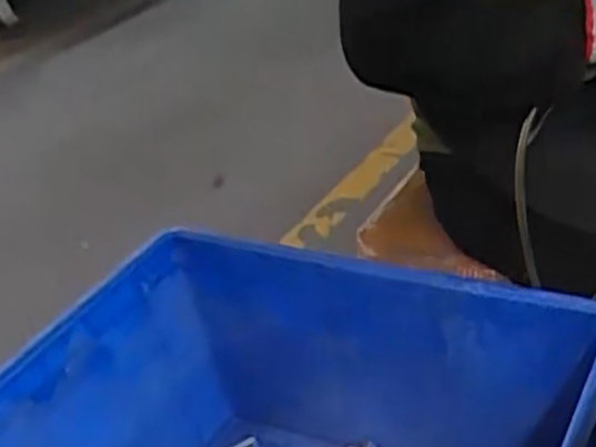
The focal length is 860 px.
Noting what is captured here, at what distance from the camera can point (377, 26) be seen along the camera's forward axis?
795 mm

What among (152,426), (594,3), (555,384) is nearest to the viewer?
(594,3)

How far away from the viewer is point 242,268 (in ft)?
3.136

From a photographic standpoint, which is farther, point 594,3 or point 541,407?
point 541,407

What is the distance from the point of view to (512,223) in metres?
0.879

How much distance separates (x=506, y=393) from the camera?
852 mm

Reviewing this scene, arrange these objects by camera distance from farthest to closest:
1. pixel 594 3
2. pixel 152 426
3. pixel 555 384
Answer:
pixel 152 426 > pixel 555 384 > pixel 594 3

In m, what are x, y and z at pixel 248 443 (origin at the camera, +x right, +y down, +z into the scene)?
(-0.058, 0.260, 1.021)

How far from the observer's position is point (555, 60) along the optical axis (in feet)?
2.315

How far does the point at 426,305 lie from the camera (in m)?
0.845

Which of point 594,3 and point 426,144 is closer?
point 594,3

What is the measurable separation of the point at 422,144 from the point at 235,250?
0.228 metres

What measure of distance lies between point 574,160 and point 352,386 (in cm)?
37.8

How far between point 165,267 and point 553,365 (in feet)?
1.436

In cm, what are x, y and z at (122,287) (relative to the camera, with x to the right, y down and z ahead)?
(-18.3, 7.0, 95.6)

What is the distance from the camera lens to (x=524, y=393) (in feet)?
2.737

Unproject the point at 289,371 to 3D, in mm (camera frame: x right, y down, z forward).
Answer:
(-10, 175, 1021)

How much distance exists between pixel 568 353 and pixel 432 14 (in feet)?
1.073

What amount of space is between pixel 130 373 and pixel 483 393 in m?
0.375

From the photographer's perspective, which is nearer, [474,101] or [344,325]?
[474,101]

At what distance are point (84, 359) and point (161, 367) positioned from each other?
3.36 inches

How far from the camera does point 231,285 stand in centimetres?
98.2

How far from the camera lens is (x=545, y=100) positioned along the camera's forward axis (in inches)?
28.87
